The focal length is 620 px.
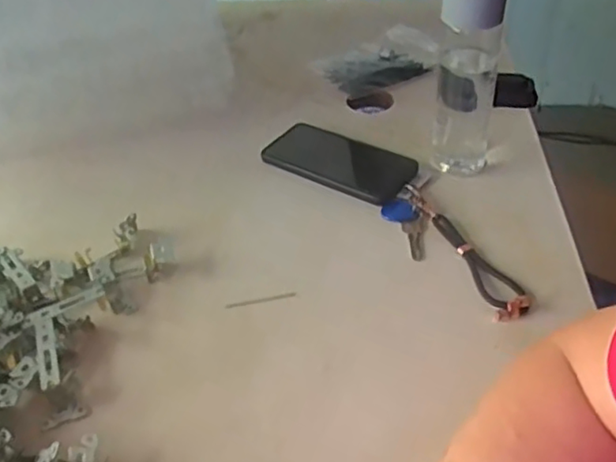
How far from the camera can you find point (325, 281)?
1.835ft

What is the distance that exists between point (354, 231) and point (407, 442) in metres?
0.232

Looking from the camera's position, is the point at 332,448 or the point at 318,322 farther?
the point at 318,322

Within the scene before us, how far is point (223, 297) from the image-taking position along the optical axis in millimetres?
552

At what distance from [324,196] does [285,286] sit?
13.8cm

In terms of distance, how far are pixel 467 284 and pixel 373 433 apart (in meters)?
0.167

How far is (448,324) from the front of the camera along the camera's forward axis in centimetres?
51.3

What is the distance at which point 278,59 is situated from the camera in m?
0.901

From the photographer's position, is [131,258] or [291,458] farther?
[131,258]

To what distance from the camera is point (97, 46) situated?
678mm

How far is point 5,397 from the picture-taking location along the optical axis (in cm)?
46.1

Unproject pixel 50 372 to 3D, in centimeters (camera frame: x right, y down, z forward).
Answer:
(-19.5, 10.7, 47.9)

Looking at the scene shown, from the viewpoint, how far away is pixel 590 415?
0.356m

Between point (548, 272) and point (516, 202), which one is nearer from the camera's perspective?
point (548, 272)

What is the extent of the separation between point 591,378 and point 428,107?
1.554 ft

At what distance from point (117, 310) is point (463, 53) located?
41.8 centimetres

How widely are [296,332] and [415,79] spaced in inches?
17.82

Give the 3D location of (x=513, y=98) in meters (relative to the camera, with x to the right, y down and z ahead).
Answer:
(0.252, -0.162, 0.751)

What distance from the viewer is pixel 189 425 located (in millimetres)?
456

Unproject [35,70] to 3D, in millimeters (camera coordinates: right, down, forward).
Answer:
(-286, -169, 662)

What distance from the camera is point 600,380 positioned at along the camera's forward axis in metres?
0.359

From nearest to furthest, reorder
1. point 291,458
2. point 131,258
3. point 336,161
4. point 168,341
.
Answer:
point 291,458 < point 168,341 < point 131,258 < point 336,161

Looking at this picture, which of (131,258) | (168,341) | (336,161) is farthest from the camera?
(336,161)
